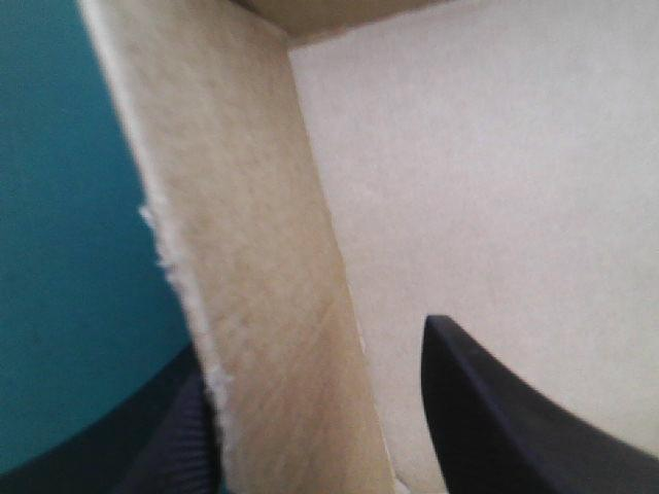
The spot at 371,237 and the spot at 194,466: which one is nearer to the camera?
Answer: spot at 194,466
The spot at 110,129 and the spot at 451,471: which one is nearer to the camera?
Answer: spot at 451,471
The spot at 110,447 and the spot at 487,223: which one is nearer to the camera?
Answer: spot at 110,447
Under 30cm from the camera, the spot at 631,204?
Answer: yes
